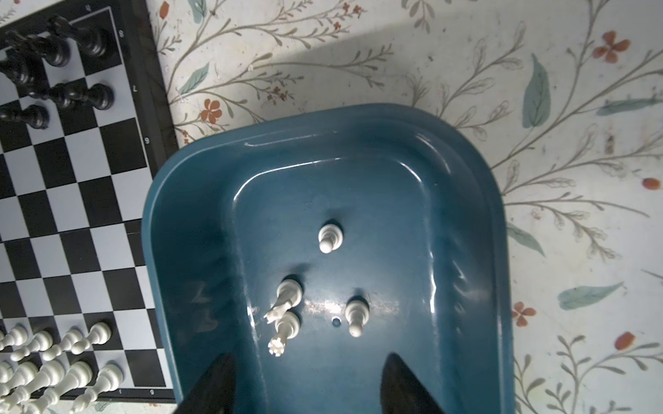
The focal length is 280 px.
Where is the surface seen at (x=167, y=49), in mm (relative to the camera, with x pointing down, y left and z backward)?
(-100, 112, -184)

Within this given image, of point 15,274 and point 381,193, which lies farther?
point 15,274

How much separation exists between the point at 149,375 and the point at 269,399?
0.10 meters

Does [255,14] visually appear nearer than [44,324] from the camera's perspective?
Yes

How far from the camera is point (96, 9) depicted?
0.17 metres

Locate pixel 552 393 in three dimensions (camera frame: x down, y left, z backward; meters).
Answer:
(0.109, -0.136, -0.186)

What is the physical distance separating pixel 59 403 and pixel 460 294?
38.5 centimetres

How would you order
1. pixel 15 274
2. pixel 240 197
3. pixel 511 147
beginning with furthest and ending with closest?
pixel 15 274, pixel 240 197, pixel 511 147

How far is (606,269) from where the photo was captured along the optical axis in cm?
16.9

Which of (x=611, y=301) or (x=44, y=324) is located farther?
(x=44, y=324)

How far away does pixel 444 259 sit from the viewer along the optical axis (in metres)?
0.17

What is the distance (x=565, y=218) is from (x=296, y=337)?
0.18 m

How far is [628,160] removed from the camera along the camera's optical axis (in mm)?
159

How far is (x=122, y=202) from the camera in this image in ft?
0.63

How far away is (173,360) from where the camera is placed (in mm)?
144

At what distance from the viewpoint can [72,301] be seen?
21.2 cm

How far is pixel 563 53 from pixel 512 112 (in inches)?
1.31

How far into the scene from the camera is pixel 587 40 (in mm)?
153

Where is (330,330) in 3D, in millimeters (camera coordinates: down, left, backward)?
(81, 2, -197)

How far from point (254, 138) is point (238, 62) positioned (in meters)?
0.09

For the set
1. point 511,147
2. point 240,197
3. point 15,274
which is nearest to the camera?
point 511,147

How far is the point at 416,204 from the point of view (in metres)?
0.17

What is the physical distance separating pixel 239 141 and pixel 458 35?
131mm
